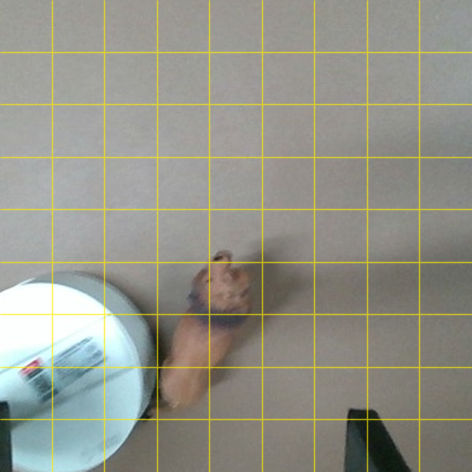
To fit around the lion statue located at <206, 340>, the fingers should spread 31 mm.
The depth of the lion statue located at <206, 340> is 291 mm.
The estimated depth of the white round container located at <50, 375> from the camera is 338 mm.
